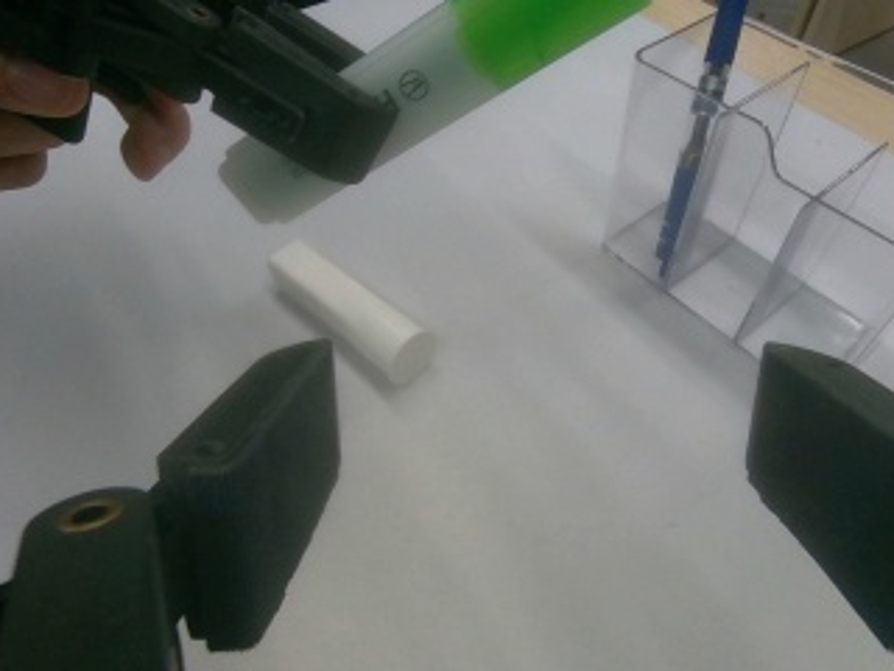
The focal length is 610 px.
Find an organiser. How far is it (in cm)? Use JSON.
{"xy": [856, 174], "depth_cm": 22.7}
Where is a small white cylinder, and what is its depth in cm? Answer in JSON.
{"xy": [392, 342], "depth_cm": 24.5}
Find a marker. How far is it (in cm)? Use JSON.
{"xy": [479, 43], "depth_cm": 14.0}
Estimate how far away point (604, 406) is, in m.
0.255
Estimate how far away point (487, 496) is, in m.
0.231
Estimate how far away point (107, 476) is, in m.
0.235
